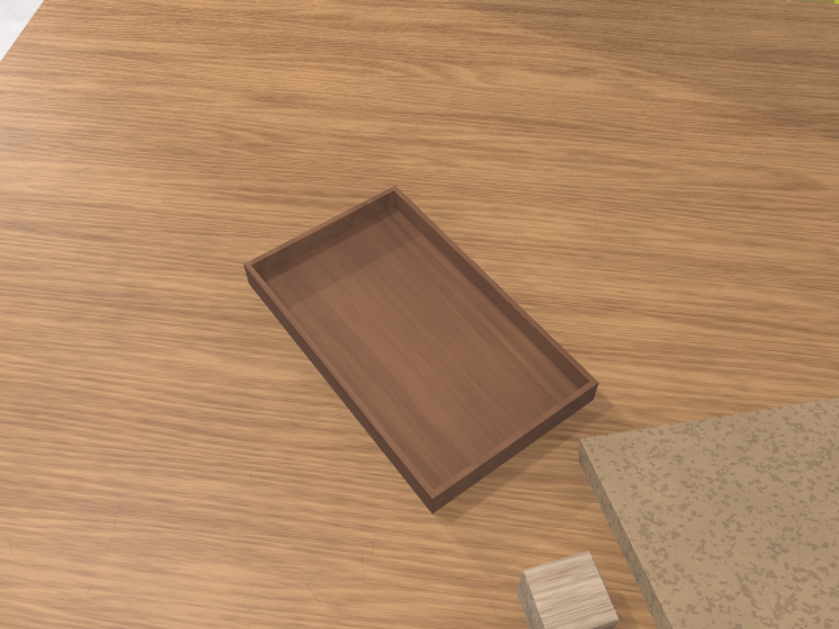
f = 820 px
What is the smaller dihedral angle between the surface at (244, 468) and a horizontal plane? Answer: About 0°
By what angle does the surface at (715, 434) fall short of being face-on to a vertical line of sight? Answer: About 21°
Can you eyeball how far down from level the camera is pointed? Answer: About 53°
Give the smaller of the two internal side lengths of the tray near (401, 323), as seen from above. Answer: About 103 mm
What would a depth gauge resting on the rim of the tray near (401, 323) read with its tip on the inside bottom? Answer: About 15 mm
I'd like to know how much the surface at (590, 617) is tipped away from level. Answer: About 0°
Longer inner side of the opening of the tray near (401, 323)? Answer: About 178 mm
